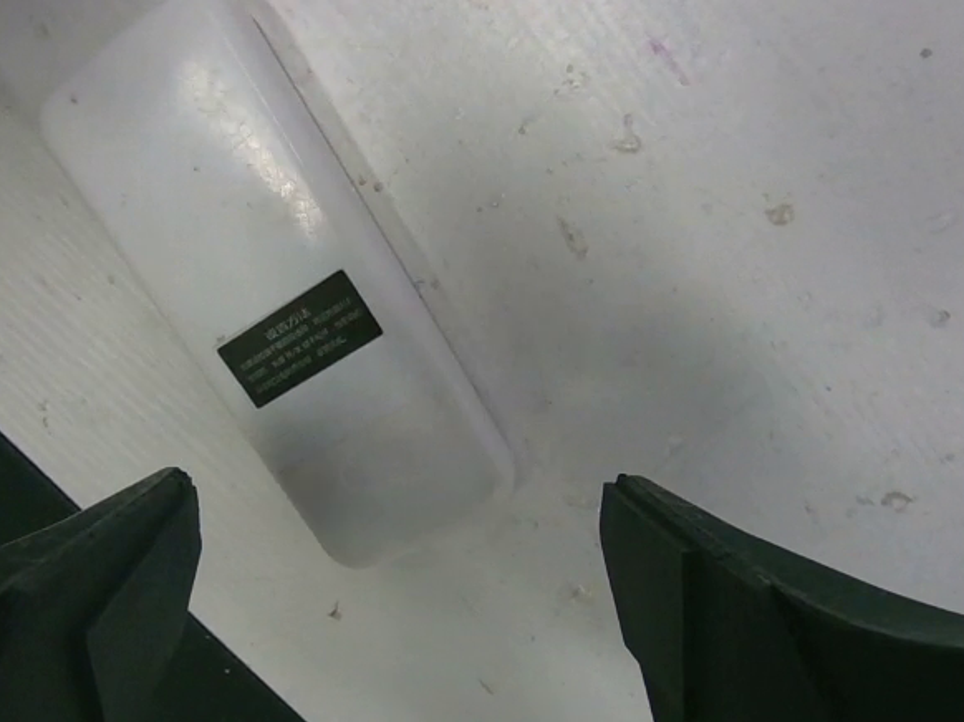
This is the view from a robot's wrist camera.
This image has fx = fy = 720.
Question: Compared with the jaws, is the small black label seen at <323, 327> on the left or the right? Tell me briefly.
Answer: To center on the small black label seen at <323, 327>, the arm must translate left.

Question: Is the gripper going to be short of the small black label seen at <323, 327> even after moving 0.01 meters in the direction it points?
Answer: yes

